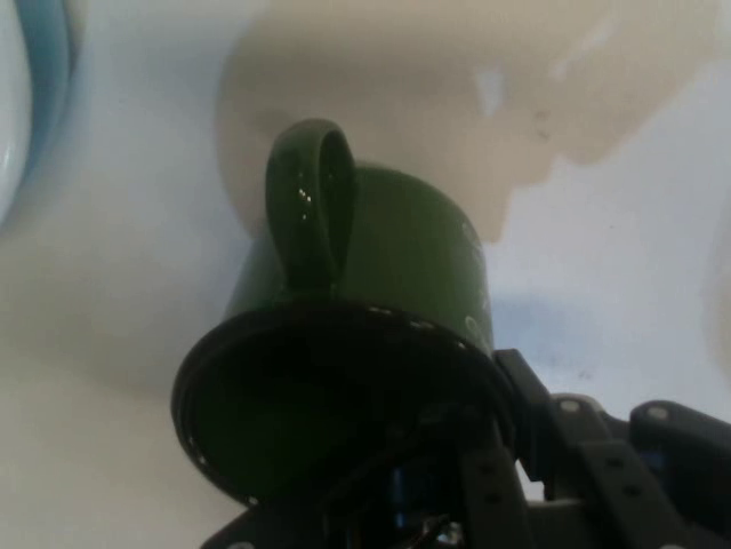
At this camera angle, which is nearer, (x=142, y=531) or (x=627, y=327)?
(x=627, y=327)

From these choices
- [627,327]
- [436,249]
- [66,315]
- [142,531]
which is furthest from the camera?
[142,531]

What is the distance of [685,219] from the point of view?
0.227 metres

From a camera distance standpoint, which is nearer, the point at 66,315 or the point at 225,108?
the point at 225,108

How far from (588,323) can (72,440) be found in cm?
21.6

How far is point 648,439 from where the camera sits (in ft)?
0.451

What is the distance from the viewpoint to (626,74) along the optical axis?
0.695 feet

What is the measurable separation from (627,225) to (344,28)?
0.368 ft

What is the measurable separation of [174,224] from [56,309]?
0.063m

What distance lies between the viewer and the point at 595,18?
0.207 m

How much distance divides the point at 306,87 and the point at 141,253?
0.291 ft

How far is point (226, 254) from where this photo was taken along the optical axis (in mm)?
252

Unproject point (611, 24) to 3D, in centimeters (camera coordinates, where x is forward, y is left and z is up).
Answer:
(20.7, -7.3, 7.4)

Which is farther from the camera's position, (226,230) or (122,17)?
(226,230)

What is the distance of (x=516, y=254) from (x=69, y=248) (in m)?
0.164

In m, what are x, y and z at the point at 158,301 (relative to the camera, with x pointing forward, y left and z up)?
(0.264, 0.079, -0.011)

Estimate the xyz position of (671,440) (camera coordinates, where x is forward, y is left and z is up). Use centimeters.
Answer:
(13.5, -5.9, -3.2)

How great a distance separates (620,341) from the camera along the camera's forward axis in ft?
0.810

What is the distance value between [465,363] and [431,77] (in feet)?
0.350

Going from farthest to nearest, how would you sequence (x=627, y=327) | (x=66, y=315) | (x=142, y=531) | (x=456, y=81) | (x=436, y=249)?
(x=142, y=531), (x=66, y=315), (x=627, y=327), (x=456, y=81), (x=436, y=249)

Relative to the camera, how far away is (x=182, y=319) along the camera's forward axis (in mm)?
265

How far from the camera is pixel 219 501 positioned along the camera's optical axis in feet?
0.985

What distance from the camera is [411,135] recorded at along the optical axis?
227mm
